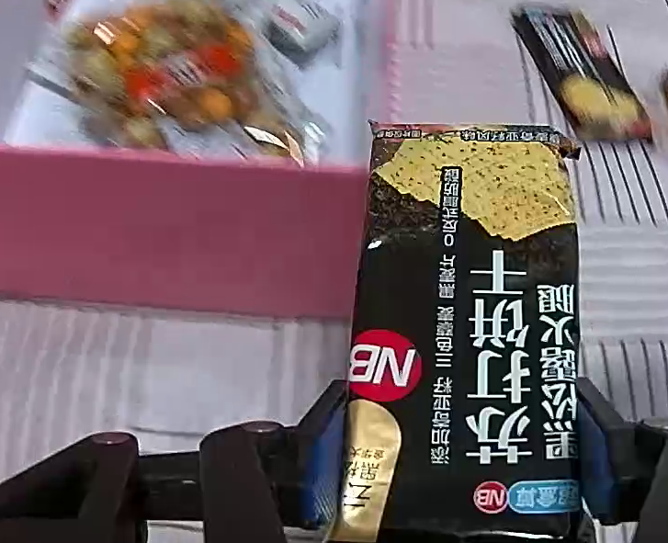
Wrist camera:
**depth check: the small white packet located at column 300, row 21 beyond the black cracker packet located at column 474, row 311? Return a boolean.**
true

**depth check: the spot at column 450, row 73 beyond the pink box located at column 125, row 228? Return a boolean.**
true

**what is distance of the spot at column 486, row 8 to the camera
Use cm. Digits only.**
44.5

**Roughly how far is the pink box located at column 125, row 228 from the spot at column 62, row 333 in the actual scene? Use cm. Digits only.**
8.0

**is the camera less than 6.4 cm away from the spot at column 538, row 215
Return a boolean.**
false

